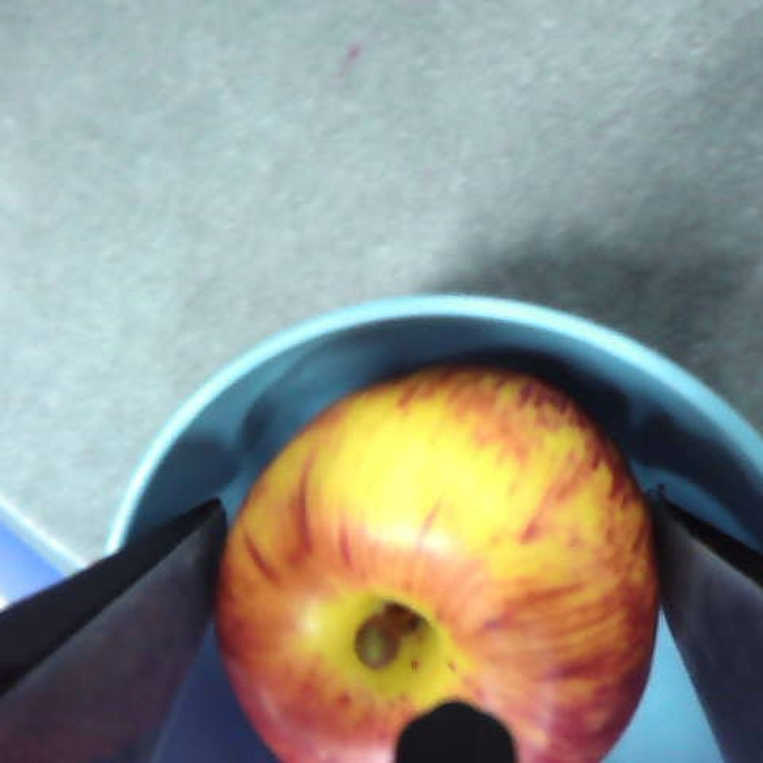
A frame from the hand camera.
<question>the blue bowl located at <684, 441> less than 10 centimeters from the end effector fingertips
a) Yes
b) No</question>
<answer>a</answer>
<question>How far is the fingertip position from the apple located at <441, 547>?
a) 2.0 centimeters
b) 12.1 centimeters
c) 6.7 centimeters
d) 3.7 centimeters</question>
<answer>d</answer>
